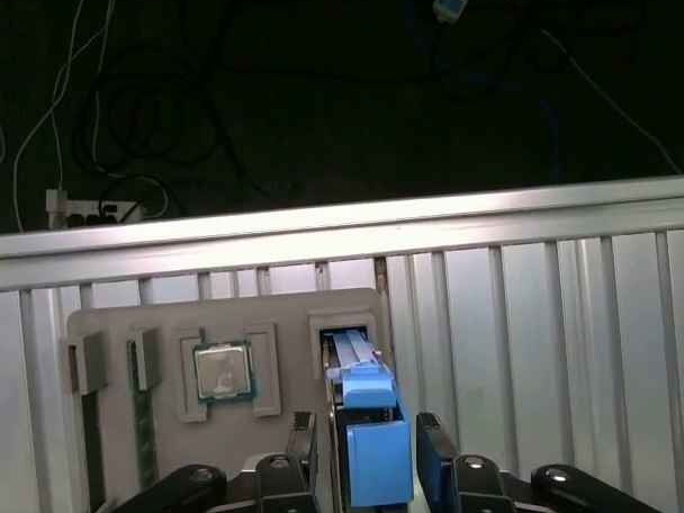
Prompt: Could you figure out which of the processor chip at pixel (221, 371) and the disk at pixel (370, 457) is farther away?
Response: the processor chip

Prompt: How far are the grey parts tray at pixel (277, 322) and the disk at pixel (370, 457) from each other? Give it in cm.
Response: 15.8 centimetres

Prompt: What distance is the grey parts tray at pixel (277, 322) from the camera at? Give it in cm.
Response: 29.0 centimetres

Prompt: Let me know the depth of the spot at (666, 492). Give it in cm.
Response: 30.8 centimetres

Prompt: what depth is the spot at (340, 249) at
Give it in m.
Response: 0.302 metres

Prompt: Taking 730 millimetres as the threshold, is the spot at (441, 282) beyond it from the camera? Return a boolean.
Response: false

